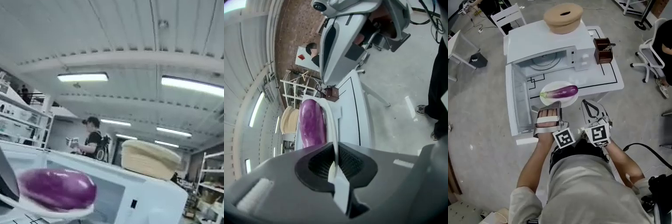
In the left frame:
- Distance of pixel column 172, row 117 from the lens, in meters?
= 4.194
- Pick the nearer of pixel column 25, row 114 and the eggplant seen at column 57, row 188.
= eggplant seen at column 57, row 188
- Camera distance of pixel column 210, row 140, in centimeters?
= 440.7
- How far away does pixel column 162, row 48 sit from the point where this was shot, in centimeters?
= 228.0
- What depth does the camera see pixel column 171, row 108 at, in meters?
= 3.777
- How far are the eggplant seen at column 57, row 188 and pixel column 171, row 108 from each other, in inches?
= 157.5
